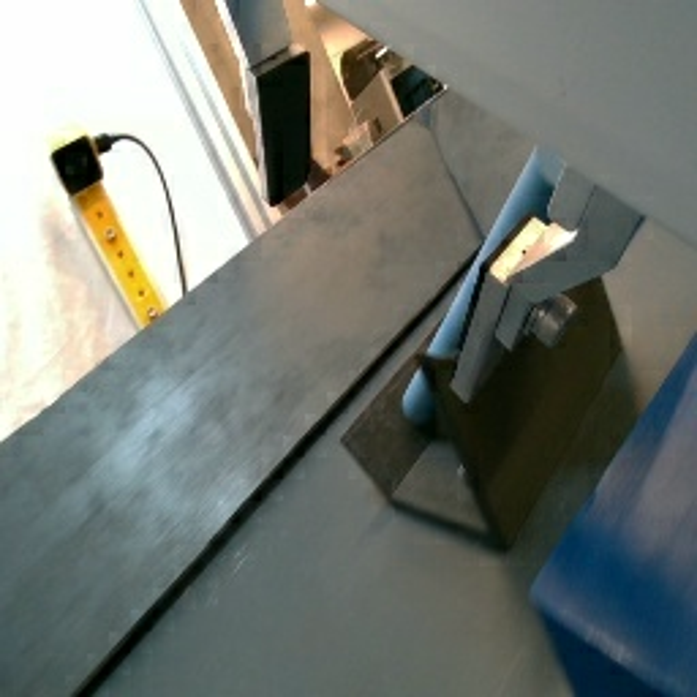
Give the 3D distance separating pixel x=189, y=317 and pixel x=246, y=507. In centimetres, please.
18.0 centimetres
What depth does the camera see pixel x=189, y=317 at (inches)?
17.8 inches
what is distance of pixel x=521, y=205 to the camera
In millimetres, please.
145 millimetres
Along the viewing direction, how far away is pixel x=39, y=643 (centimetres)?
30.4 centimetres
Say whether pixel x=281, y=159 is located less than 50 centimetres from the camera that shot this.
Yep
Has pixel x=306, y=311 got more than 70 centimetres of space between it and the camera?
Nope
